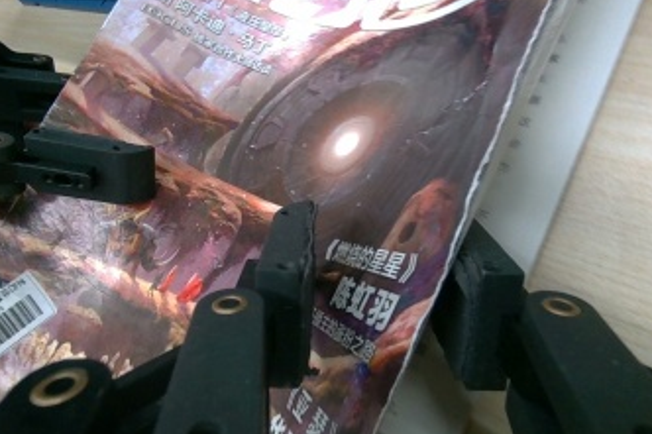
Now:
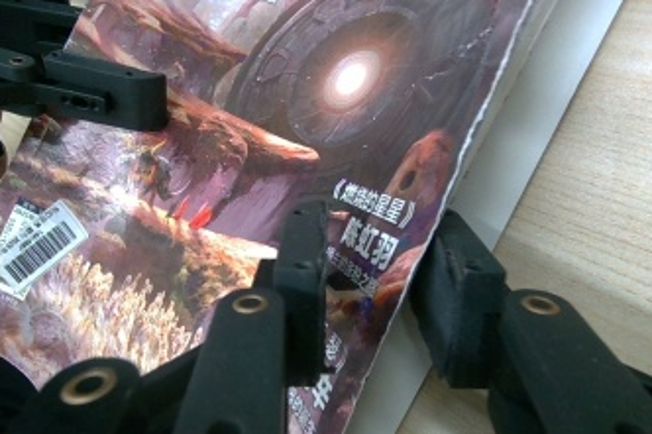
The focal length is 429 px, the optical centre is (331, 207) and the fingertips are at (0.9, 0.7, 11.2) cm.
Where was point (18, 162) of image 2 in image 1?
out of view
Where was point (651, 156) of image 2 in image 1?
out of view
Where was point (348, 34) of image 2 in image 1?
[343, 103]
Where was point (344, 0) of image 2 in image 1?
[338, 73]
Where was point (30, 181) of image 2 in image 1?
out of view
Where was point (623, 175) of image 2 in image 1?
[629, 258]
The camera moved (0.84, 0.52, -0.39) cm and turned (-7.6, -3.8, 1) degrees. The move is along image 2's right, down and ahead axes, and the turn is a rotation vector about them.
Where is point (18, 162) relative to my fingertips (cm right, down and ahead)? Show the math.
Same point in image 1: out of view, so can't triangulate
Depth by eye ≈ 18.9 cm
Right of the camera = (x − centre x) × depth ÷ focal length = (18 − 331) × 18.9 ÷ 429 = -13.8 cm
Down from the camera = (y − centre y) × depth ÷ focal length = (162 − 207) × 18.9 ÷ 429 = -2.0 cm
Offset = (right, down, depth) − fingertips = (-13.8, -2.0, 18.9) − (0.9, 0.7, 11.2) = (-14.7, -2.7, 7.7) cm
Between the fingers? no
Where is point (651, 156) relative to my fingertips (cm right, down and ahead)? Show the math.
Same point in image 1: out of view, so can't triangulate
Depth by eye ≈ 9.8 cm
Right of the camera = (x − centre x) × depth ÷ focal length = (651 − 331) × 9.8 ÷ 429 = 7.3 cm
Down from the camera = (y − centre y) × depth ÷ focal length = (156 − 207) × 9.8 ÷ 429 = -1.2 cm
Offset = (right, down, depth) − fingertips = (7.3, -1.2, 9.8) − (0.9, 0.7, 11.2) = (6.4, -1.9, -1.4) cm
Between the fingers? no
